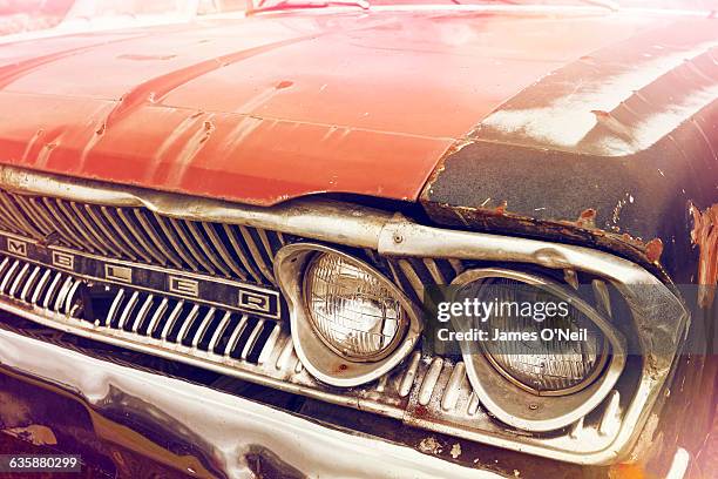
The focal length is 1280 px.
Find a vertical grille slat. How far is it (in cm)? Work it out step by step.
Position in the image: (157, 238)
Edge pixels: (135, 210), (181, 268)
Apparent size = √((181 - 135)² + (268 - 210)²) = 74 px
Real size ≈ 8.4 cm
Depth = focal length × real size / apparent size = 1280 × 8.4 / 74 = 145.3 cm
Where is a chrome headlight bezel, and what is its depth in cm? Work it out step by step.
Position in the image: (526, 399)
Edge pixels: (455, 278), (584, 415)
Apparent size = √((584 - 455)² + (415 - 278)²) = 188 px
Real size ≈ 18.2 cm
Depth = focal length × real size / apparent size = 1280 × 18.2 / 188 = 123.9 cm
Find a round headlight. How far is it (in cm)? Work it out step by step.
Position in the image: (536, 346)
Edge pixels: (454, 278), (600, 402)
Apparent size = √((600 - 454)² + (402 - 278)²) = 192 px
Real size ≈ 18.6 cm
Depth = focal length × real size / apparent size = 1280 × 18.6 / 192 = 124.0 cm
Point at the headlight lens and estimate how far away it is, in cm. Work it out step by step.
Position in the image: (551, 350)
Edge pixels: (469, 283), (594, 378)
Apparent size = √((594 - 469)² + (378 - 283)²) = 157 px
Real size ≈ 15.3 cm
Depth = focal length × real size / apparent size = 1280 × 15.3 / 157 = 124.7 cm
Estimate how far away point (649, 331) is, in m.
1.163
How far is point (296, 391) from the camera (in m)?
1.374
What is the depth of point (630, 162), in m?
1.197
